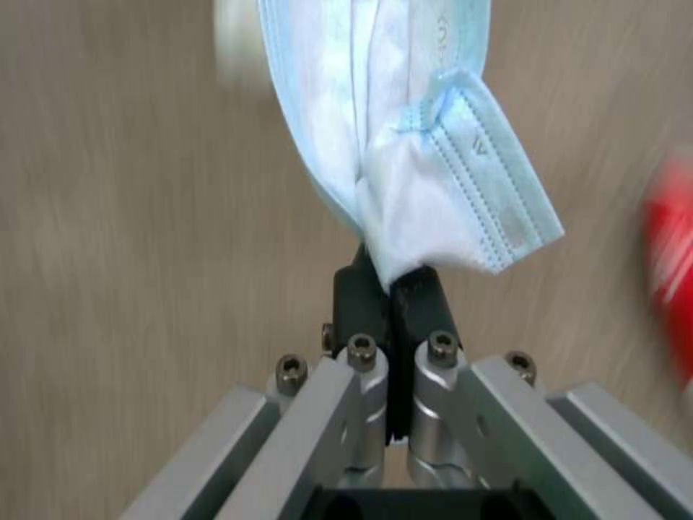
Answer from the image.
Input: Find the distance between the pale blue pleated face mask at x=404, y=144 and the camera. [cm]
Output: 11.3 cm
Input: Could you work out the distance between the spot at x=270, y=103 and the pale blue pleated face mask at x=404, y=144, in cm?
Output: 12.4 cm
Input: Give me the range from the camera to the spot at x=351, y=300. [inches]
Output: 4.4 in
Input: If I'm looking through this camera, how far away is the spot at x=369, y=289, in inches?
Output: 4.5 in
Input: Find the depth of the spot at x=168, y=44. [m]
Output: 0.215 m
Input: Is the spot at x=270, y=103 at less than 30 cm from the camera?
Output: Yes
